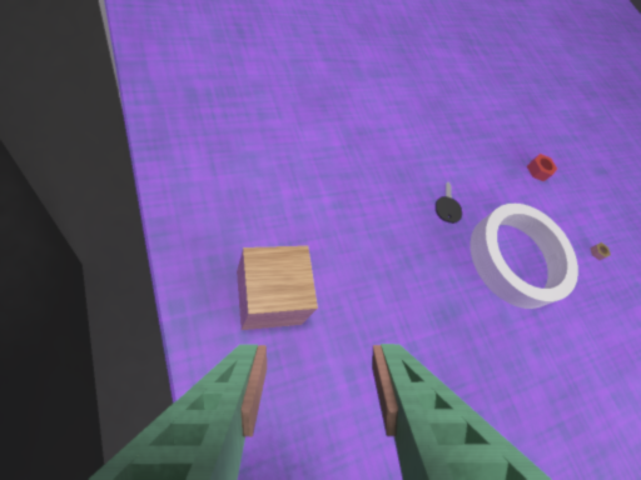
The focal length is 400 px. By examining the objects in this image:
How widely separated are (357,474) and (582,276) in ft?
0.990

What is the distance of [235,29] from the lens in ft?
1.365

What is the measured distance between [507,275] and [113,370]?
0.980m

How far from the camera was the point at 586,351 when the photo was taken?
36.5cm

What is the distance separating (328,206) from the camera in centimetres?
35.4

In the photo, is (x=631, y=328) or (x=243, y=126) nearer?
(x=243, y=126)

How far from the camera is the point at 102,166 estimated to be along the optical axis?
120.9cm

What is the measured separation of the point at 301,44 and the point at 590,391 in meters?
0.440

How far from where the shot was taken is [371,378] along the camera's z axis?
29.9cm

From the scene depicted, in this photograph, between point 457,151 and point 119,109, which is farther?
point 119,109

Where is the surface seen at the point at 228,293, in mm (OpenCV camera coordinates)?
(-68, 40, 296)

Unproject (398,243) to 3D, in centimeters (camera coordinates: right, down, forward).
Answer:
(7.0, 0.3, 35.8)

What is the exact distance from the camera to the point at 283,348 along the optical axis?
29.0cm

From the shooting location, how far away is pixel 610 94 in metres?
0.572

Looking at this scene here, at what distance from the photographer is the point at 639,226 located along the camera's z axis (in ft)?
1.519

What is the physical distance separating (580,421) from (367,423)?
0.626 feet

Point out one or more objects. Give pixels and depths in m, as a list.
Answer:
- block (276,286): 0.260 m
- nut (600,251): 0.414 m
- key (448,206): 0.389 m

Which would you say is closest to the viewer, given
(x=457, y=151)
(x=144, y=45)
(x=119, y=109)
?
(x=144, y=45)
